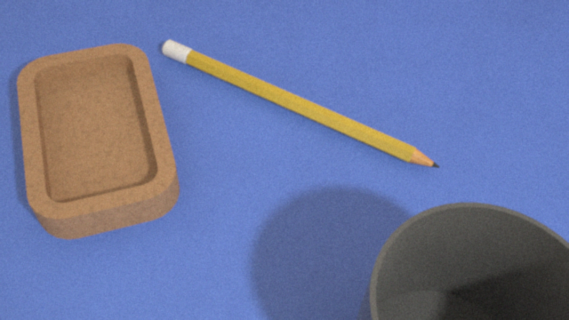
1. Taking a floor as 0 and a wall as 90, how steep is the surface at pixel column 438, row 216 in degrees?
89
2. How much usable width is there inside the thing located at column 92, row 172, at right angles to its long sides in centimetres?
3.8
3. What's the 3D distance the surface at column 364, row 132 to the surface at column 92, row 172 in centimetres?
10.5
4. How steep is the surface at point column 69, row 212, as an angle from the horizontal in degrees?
1
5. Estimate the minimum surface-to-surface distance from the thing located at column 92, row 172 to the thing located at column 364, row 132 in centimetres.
1.2
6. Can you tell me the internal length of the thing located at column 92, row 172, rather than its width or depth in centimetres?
6.6
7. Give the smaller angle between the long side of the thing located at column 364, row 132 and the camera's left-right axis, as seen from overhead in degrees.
29
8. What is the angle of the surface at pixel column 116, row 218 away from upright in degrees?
0
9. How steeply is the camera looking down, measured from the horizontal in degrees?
54
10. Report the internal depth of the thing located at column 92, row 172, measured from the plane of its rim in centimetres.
0.8
